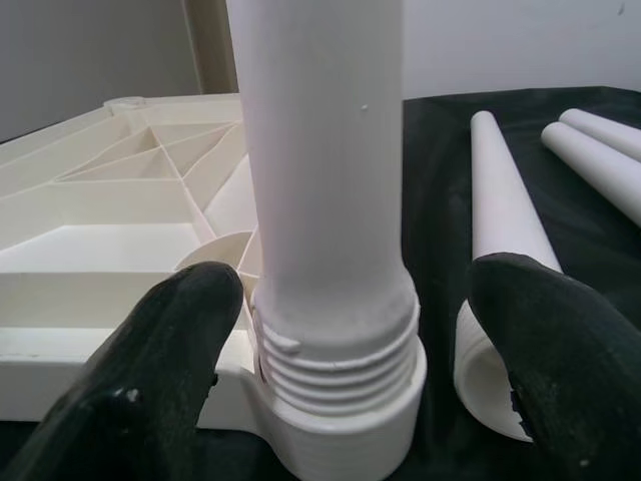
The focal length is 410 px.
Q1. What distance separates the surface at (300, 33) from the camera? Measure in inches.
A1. 2.6 inches

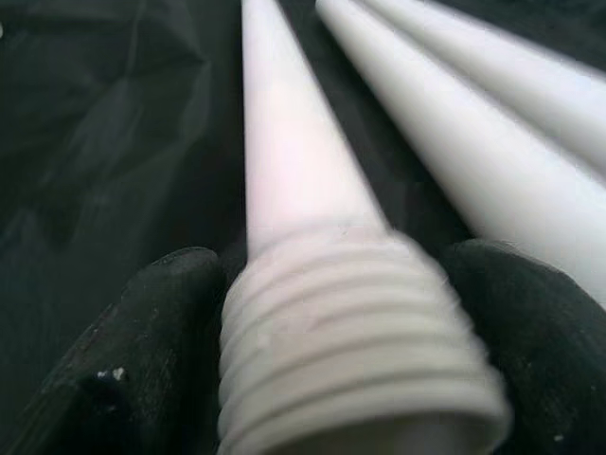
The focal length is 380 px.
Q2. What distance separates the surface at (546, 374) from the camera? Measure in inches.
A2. 2.3 inches

